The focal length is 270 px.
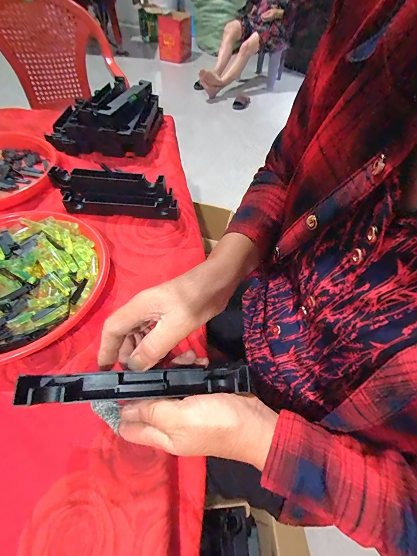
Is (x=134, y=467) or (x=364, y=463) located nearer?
(x=364, y=463)

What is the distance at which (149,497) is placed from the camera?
0.860 ft

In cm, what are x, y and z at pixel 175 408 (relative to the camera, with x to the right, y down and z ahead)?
(-2.8, 10.9, 22.9)

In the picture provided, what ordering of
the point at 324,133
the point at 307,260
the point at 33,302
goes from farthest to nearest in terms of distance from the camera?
the point at 33,302, the point at 307,260, the point at 324,133

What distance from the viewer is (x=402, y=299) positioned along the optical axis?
6.68 inches

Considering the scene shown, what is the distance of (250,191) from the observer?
35.8cm

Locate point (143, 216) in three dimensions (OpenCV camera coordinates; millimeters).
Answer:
(-114, -108, 484)

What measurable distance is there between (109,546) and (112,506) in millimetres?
27

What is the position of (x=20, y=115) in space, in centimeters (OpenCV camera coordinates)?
(-45.5, -39.3, 66.3)

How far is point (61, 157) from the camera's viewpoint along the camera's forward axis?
1.873 ft

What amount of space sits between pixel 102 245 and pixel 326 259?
326 millimetres

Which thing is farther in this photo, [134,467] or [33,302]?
[33,302]

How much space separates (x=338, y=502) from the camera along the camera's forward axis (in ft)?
0.66

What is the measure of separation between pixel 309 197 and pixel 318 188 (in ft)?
0.04

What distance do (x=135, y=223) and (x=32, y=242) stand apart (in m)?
0.16

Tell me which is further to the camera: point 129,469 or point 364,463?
point 129,469

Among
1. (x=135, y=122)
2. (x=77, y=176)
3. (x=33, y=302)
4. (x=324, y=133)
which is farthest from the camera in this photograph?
(x=135, y=122)

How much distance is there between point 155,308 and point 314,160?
0.18m

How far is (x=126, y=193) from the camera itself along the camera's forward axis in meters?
0.46

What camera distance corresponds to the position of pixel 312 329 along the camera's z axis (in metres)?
0.28

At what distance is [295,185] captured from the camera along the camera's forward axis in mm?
252

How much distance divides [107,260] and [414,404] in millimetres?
379

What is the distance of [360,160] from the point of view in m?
0.19
